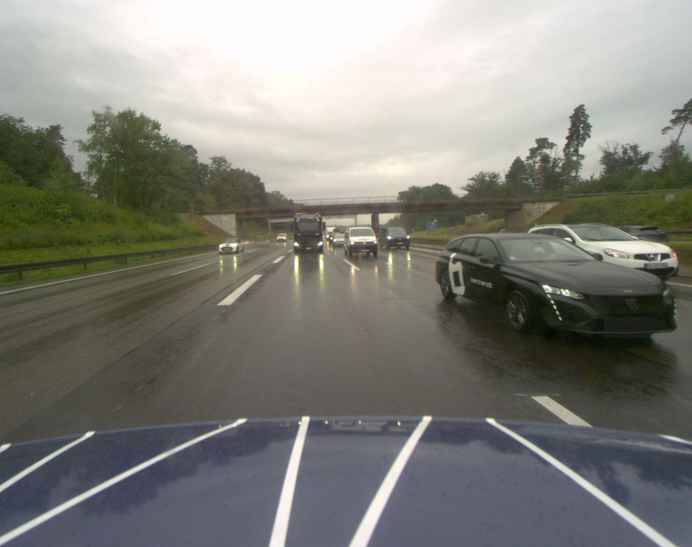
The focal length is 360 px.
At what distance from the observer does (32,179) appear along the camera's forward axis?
214 feet

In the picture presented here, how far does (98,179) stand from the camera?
32709 mm

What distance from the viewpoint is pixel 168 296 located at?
9612mm

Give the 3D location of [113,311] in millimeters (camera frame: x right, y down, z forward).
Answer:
(-5378, 869, 7901)

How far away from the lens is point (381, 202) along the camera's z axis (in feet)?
197

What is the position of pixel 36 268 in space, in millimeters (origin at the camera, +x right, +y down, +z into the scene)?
(-12838, -188, 13641)

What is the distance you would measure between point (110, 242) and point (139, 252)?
2.02 m

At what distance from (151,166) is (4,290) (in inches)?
1224

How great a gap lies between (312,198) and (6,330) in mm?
54741

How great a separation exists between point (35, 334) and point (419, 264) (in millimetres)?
14611

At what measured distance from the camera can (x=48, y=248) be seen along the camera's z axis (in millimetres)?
18013

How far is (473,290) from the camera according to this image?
6.86 m

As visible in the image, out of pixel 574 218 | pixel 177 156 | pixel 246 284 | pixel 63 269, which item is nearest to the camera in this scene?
pixel 246 284

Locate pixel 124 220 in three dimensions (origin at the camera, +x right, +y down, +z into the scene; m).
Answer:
(-20.10, -4.76, 30.23)

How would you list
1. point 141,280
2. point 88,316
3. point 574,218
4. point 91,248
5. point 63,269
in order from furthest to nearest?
point 574,218, point 91,248, point 63,269, point 141,280, point 88,316

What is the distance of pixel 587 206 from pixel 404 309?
56.2 meters

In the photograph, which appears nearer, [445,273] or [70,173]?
[445,273]

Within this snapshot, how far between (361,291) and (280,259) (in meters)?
13.5

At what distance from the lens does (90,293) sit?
34.8ft

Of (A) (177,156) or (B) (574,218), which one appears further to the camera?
(B) (574,218)

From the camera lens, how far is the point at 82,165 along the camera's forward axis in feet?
103

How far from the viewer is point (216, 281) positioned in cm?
1288

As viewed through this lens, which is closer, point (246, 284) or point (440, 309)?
point (440, 309)
